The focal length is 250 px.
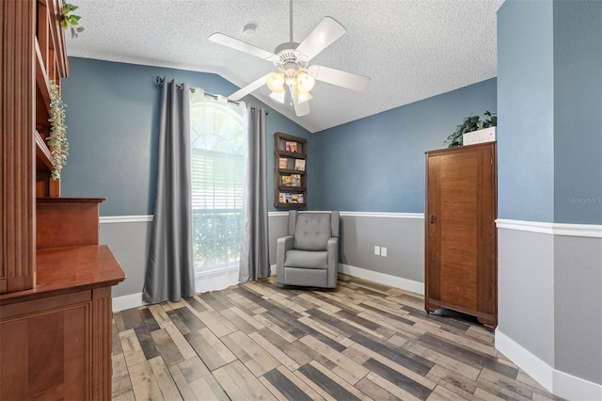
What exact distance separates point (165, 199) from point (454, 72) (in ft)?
10.5

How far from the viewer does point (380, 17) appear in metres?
1.99

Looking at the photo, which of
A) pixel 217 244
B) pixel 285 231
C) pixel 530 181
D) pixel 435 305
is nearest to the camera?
pixel 530 181

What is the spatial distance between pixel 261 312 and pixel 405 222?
1.95 metres

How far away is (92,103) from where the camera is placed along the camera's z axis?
2391 millimetres

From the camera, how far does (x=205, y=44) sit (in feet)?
8.11

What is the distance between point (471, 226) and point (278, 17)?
2.39 metres

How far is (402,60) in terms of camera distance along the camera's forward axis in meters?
2.44

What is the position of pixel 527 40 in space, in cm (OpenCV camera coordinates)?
(145, -102, 162)

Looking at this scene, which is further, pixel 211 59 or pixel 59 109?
pixel 211 59

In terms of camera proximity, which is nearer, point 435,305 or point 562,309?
point 562,309

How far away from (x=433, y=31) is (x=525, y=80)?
0.82m

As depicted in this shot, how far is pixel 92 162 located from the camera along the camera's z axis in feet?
7.81

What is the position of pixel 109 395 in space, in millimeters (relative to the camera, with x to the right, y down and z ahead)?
(-589, 600, 776)

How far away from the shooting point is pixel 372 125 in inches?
136

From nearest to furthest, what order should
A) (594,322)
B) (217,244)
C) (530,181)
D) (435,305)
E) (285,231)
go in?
(594,322) → (530,181) → (435,305) → (217,244) → (285,231)

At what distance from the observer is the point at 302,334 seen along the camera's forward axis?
2016 millimetres

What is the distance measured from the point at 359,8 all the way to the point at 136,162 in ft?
8.20

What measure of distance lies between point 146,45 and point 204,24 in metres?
0.64

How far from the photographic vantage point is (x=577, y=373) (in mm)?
1345

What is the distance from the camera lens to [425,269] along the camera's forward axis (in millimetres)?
2436

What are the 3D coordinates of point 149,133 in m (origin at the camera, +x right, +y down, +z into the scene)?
(-1.62, -0.72, 2.69)
